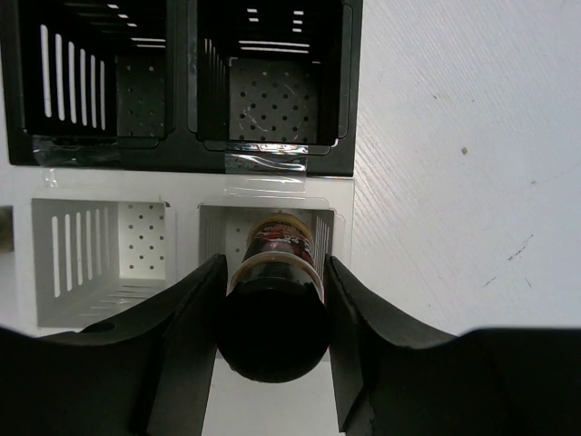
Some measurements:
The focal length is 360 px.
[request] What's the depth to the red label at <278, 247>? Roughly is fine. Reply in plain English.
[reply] It's 15cm away.
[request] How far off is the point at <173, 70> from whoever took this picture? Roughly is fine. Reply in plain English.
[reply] Around 18cm.
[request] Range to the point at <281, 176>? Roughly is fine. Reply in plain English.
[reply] The camera is 20cm from the point at <281, 176>.
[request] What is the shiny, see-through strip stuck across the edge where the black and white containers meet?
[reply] It is a piece of clear tape.
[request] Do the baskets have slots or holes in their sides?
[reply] Yes, the baskets have slots and holes in them.
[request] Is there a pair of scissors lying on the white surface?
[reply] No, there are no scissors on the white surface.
